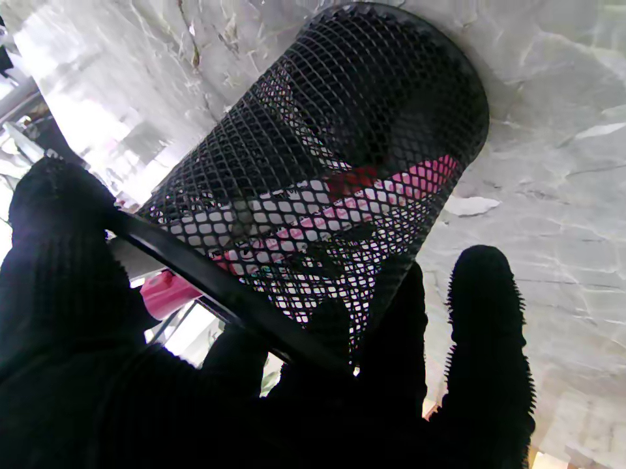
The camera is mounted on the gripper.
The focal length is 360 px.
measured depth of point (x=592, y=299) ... 6.3 in
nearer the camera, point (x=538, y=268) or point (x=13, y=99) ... point (x=538, y=268)
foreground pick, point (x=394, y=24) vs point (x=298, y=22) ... point (x=394, y=24)
